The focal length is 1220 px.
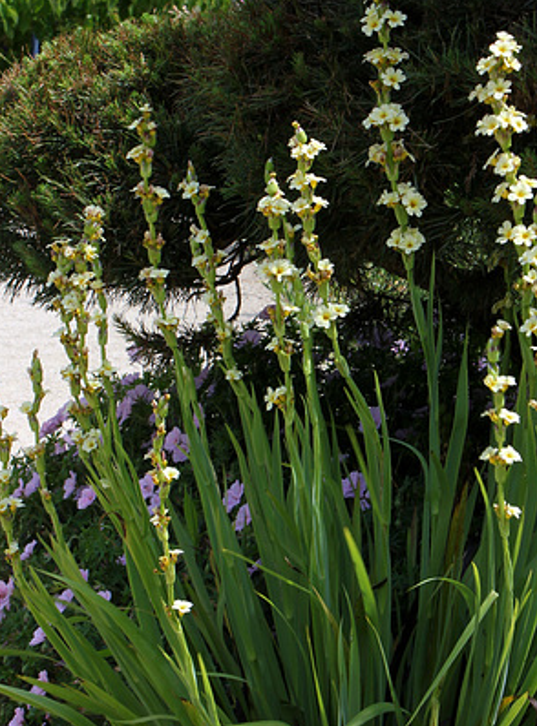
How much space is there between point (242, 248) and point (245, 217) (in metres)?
0.19

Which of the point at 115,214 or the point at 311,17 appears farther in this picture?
the point at 115,214

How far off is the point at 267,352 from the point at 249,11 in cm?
106

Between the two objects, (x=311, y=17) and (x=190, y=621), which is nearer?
(x=190, y=621)

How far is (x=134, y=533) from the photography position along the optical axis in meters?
1.90

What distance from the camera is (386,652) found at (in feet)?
6.35

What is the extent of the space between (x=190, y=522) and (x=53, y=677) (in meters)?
0.54

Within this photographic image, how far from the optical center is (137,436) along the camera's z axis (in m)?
3.33

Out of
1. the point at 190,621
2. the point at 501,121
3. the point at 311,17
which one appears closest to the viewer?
the point at 501,121

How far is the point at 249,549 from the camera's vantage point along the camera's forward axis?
2.47 m

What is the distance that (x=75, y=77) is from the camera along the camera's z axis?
11.6 ft

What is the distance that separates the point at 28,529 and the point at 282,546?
1271 mm

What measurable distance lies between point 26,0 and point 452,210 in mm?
12310

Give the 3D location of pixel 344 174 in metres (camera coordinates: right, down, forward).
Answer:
(0.14, -0.35, 2.26)

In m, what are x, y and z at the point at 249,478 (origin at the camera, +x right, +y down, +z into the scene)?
(-0.03, 0.20, 2.05)

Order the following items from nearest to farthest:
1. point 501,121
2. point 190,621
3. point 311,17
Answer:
point 501,121 < point 190,621 < point 311,17

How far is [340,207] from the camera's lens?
238 cm

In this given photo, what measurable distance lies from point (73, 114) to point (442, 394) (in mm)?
1262

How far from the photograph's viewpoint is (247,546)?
245 centimetres

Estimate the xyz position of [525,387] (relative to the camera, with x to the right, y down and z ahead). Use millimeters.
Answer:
(431, 41, 2035)

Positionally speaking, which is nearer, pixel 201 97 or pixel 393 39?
pixel 393 39

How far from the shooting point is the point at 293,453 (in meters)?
1.86

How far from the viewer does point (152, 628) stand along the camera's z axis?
1989 millimetres
